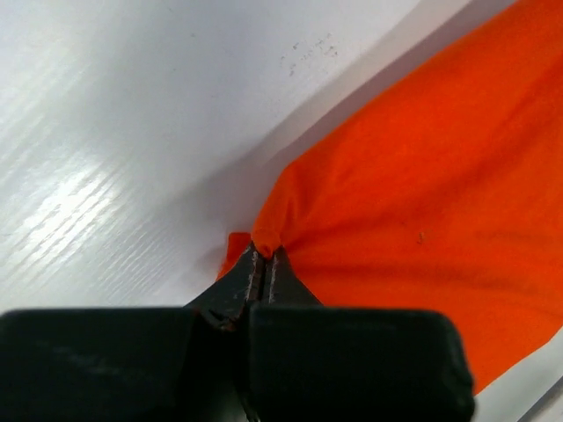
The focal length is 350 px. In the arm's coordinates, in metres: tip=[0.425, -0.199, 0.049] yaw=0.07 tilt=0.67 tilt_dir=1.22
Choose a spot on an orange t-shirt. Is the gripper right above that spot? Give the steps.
Orange t-shirt: pixel (425, 206)
Going straight down, the gripper lands at: (251, 231)
Offset right in the picture ~ 0.083 m
Offset up in the picture ~ 0.013 m
Picture right, in the arm's axes = (cos(yaw), sin(yaw)) = (cos(0.07), sin(0.07)) = (0.998, 0.070)
Picture up, in the arm's axes = (-sin(yaw), cos(yaw)) = (-0.070, 0.998)
Move = offset right * picture right + offset up * picture up = 0.083 * (0.998, 0.070) + 0.013 * (-0.070, 0.998) = (0.082, 0.019) m
New position = tip + move = (0.425, -0.199) + (0.082, 0.019) = (0.507, -0.180) m
Distance to move = sqrt(0.082**2 + 0.019**2) = 0.084 m
Lined up (within 0.02 m)? 0.084 >= 0.02, so no
